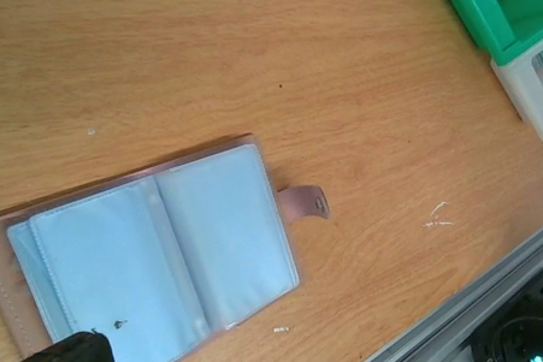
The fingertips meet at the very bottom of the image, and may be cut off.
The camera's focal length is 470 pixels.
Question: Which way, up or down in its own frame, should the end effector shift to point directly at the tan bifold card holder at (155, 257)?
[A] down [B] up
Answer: [A]

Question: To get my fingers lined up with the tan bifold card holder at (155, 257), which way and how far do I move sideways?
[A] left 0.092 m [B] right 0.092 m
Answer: [A]

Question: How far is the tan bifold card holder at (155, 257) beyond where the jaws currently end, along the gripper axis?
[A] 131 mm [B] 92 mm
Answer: [A]

